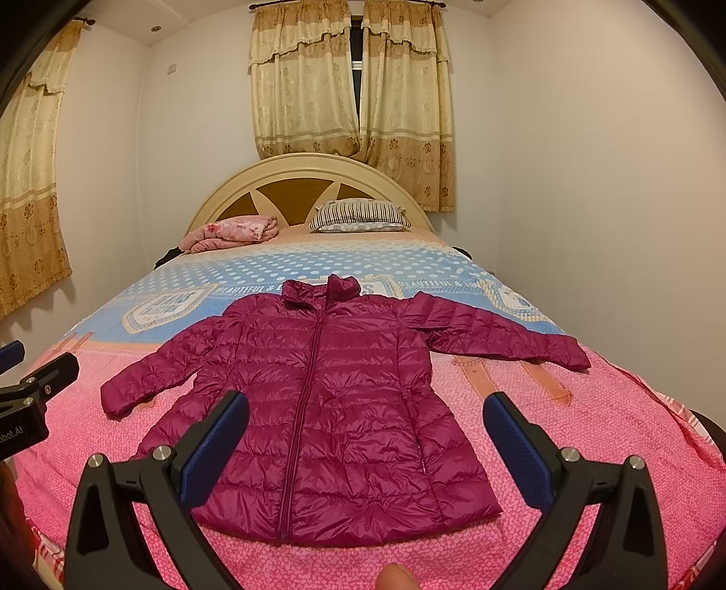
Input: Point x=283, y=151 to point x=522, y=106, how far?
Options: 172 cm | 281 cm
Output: 172 cm
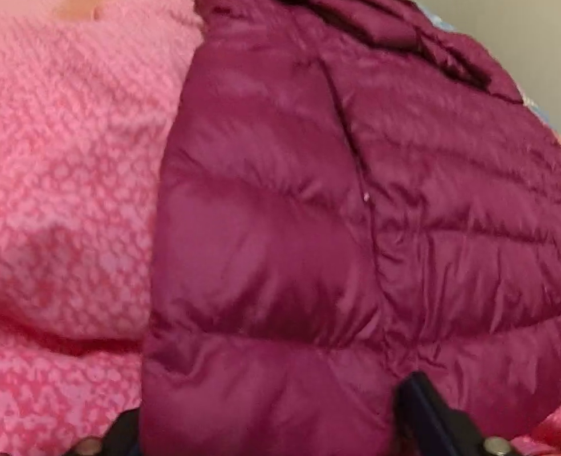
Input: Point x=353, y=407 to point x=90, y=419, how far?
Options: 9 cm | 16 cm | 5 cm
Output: 9 cm
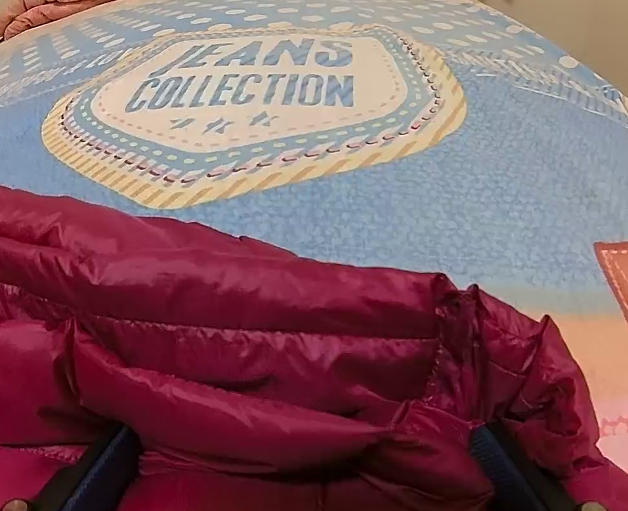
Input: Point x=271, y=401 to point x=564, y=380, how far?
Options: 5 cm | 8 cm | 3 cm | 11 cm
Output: 8 cm
